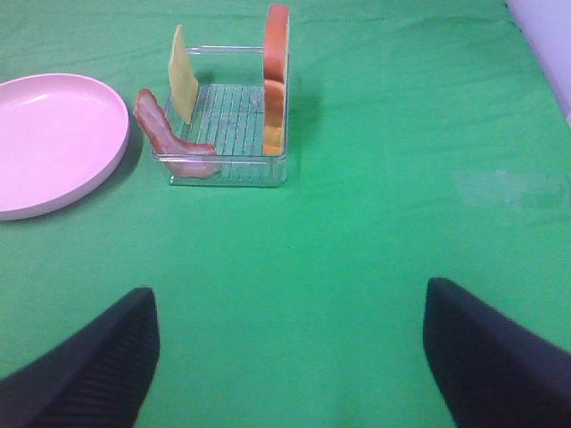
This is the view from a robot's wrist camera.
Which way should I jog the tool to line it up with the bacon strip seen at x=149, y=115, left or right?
Left.
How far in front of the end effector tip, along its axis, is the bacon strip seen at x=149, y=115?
0.332 m.
